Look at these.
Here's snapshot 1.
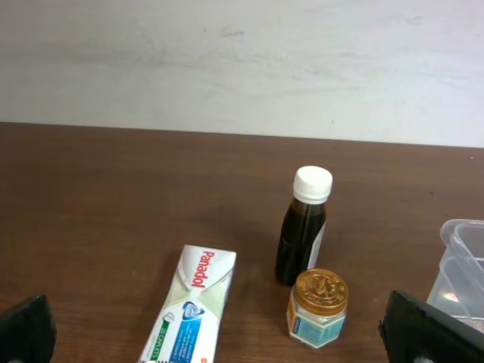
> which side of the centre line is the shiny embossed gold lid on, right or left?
right
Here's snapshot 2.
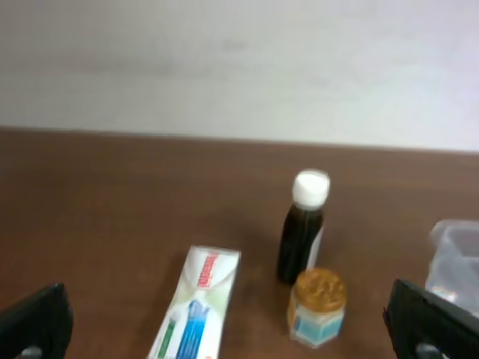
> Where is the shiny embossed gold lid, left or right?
right
